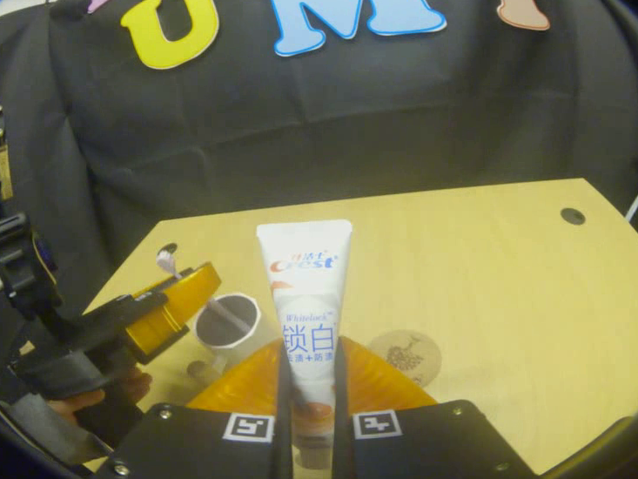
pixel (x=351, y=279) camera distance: 41.4 cm
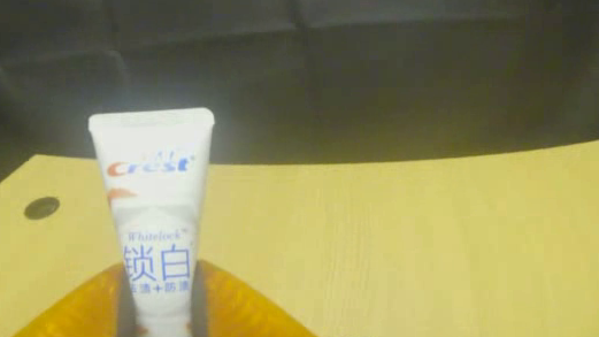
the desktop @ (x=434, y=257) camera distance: 35.1 cm
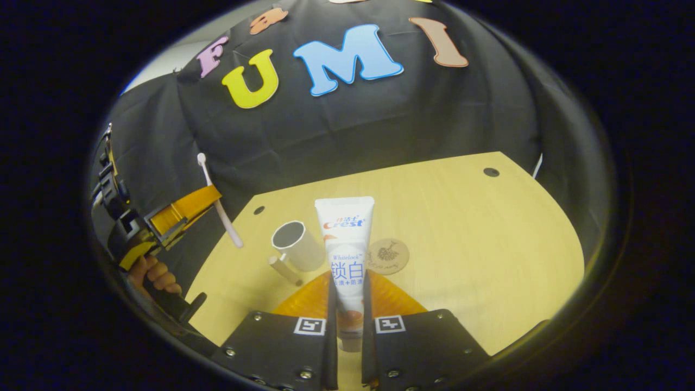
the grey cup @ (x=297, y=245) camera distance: 29.0 cm
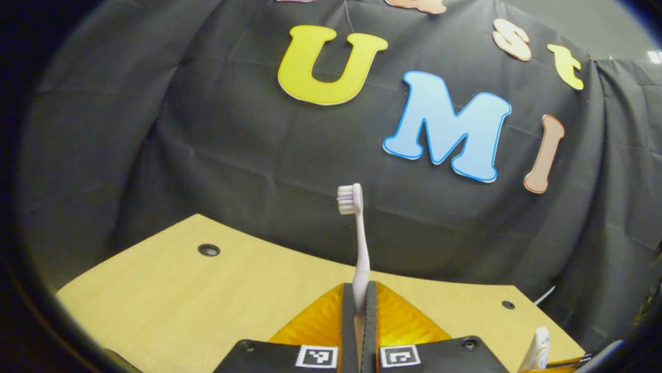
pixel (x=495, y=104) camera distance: 56.4 cm
